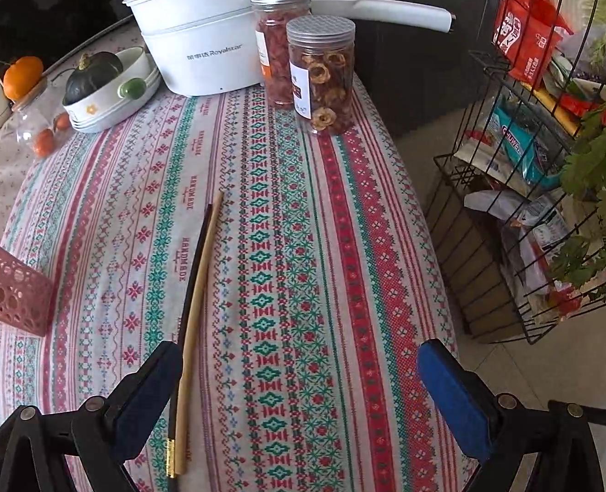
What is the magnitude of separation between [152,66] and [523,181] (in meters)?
0.499

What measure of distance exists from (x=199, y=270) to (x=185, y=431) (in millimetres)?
124

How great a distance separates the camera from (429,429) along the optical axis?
0.469ft

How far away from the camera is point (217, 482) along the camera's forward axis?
0.450ft

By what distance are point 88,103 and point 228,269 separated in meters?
0.318

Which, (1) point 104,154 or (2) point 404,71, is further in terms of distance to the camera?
(2) point 404,71

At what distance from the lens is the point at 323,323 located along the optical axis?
0.623 ft

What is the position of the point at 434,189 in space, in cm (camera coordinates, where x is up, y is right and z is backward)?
(9.4, 21.3, -41.8)

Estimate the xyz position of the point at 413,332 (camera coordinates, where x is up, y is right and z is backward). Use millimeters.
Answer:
(-58, 75, -176)

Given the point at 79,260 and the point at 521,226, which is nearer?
the point at 79,260

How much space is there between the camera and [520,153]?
0.213 meters

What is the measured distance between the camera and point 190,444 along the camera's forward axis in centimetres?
15.1

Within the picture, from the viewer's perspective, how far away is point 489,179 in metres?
0.307

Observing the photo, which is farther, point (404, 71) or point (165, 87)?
point (404, 71)

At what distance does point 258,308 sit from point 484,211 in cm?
31.6

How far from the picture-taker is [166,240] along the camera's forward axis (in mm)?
232

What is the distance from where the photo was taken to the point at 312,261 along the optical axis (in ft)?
0.696

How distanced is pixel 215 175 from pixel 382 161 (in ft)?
0.530

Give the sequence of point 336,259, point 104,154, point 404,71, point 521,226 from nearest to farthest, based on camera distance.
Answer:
point 336,259
point 521,226
point 104,154
point 404,71

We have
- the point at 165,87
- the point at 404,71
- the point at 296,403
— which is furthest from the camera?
the point at 404,71

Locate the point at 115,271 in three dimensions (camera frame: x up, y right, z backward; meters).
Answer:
(-0.021, -0.173, -0.219)

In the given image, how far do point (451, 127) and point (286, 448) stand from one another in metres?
0.865

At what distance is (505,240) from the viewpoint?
295 millimetres
